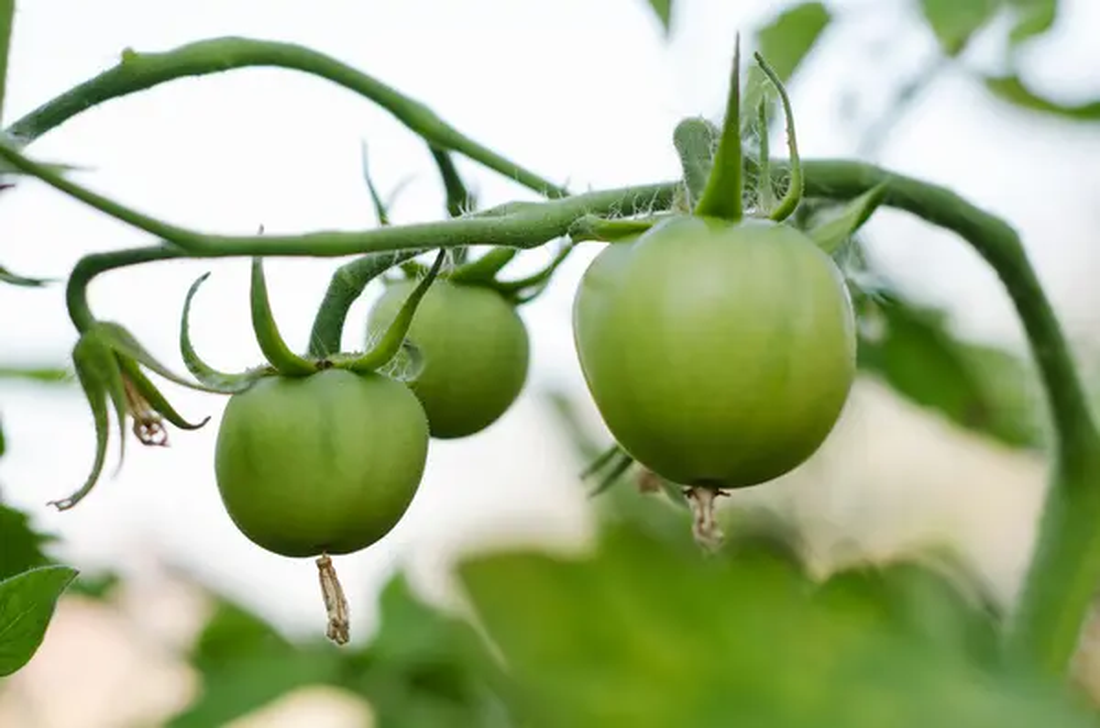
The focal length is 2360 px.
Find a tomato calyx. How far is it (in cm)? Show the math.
Pixel: (292, 358)
Endpoints: (180, 351), (407, 332)
Apparent size = sqrt((407 - 180)**2 + (351 - 332)**2) = 228 px
Actual size ~ 3.4 cm
Depth = focal length * actual size / apparent size = 2360 * 3.4 / 228 = 35.2 cm
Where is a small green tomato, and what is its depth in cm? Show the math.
Pixel: (319, 461)
Endpoints: (219, 488), (426, 431)
Apparent size = sqrt((426 - 219)**2 + (488 - 431)**2) = 215 px
Actual size ~ 3.2 cm
Depth = focal length * actual size / apparent size = 2360 * 3.2 / 215 = 35.1 cm
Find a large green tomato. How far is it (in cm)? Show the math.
Pixel: (717, 349)
Endpoints: (578, 290), (846, 400)
Apparent size = sqrt((846 - 578)**2 + (400 - 290)**2) = 290 px
Actual size ~ 4.0 cm
Depth = focal length * actual size / apparent size = 2360 * 4.0 / 290 = 32.6 cm
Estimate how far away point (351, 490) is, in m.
0.355
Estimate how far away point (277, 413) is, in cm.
35.5
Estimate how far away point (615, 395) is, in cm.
33.3
